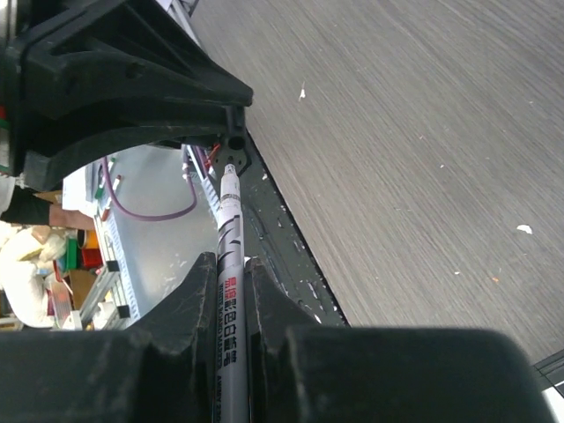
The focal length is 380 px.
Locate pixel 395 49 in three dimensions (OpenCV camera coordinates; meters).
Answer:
(0.112, -0.161, 0.394)

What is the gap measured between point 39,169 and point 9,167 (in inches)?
0.48

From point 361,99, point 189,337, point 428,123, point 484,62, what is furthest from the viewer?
point 361,99

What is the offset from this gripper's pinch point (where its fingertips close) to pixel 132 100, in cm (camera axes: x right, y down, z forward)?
(-5.2, -7.3, 2.7)

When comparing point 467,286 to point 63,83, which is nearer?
point 63,83

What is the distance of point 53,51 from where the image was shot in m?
0.122

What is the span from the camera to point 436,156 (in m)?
0.363

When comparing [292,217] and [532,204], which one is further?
[292,217]

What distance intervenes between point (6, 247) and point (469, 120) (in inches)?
124.84

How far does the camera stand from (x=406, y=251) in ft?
1.248

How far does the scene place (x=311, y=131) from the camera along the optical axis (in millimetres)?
467

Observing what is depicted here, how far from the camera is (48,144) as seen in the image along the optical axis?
0.145m

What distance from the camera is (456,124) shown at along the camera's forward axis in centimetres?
35.1

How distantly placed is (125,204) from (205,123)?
0.722m

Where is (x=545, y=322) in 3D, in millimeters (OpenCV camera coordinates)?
(195, 83, 303)

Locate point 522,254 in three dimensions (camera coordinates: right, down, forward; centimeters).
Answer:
(18.5, 3.3, 31.5)

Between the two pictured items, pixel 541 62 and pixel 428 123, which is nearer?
pixel 541 62

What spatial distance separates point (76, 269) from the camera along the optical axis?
8.762 feet

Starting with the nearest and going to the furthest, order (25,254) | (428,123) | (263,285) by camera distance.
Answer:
(263,285), (428,123), (25,254)

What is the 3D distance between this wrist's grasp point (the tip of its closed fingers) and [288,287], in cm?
34.7

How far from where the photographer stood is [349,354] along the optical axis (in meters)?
0.034

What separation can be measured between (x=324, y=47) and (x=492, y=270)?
29.9 centimetres

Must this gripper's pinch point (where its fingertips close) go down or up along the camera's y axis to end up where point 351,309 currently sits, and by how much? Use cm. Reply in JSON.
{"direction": "down", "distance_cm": 8.7}

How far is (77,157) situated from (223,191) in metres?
0.067

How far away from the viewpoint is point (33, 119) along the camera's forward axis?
0.137 meters

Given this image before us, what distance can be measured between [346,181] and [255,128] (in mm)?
175

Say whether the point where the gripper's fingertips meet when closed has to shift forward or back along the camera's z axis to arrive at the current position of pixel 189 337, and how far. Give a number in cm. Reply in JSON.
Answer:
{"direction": "back", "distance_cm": 7.8}
